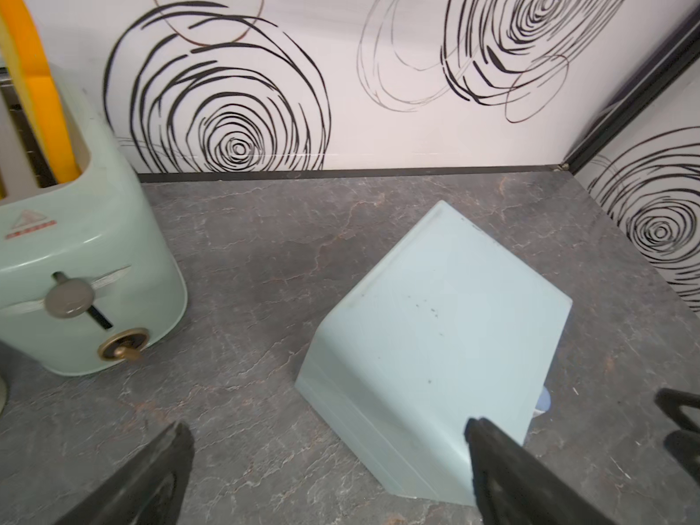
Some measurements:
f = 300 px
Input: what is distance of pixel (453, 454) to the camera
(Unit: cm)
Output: Approx. 17.1 cm.
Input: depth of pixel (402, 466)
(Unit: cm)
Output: Approx. 21.8 cm.
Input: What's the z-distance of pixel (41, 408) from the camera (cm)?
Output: Approx. 24.5 cm.
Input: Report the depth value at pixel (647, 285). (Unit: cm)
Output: Approx. 56.2 cm.
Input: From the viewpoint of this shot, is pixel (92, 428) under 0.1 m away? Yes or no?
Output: No.
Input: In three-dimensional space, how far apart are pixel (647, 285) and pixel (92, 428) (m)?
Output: Approx. 0.824 m.
